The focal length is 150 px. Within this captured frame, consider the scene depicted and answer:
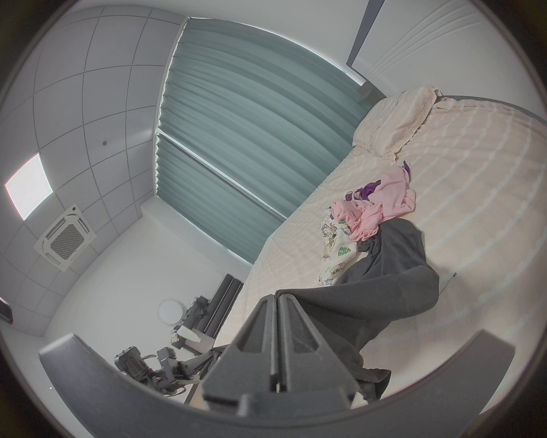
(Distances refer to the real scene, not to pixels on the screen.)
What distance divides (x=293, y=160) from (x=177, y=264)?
9.460ft

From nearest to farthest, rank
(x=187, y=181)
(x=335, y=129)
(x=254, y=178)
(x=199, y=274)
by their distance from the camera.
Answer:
(x=335, y=129), (x=254, y=178), (x=187, y=181), (x=199, y=274)

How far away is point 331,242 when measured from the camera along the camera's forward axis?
0.51 metres

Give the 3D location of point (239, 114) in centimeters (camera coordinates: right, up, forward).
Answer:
(-37.8, 119.2, 144.5)

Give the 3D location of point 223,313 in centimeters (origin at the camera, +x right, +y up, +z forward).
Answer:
(-87.2, -167.2, 227.8)

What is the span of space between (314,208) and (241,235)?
1.89 meters

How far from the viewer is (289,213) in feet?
6.86

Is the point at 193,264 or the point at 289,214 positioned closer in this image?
the point at 289,214

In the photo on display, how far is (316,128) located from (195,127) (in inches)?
62.13

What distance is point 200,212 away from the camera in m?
2.71

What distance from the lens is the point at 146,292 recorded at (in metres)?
2.06

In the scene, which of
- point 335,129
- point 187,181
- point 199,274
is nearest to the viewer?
point 335,129

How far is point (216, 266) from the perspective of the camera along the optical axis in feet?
9.16

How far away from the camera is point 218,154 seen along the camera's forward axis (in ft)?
6.04

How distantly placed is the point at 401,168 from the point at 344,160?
0.76 metres

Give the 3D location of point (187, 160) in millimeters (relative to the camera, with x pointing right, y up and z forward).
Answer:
(-1348, 920, 2043)

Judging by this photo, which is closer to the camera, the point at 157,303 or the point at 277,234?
the point at 277,234

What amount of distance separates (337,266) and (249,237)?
92.86 inches

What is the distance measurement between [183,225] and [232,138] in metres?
2.16

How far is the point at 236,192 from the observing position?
6.986 ft

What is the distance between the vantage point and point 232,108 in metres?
1.42

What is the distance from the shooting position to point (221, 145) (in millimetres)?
1743

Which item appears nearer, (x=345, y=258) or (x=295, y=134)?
(x=345, y=258)
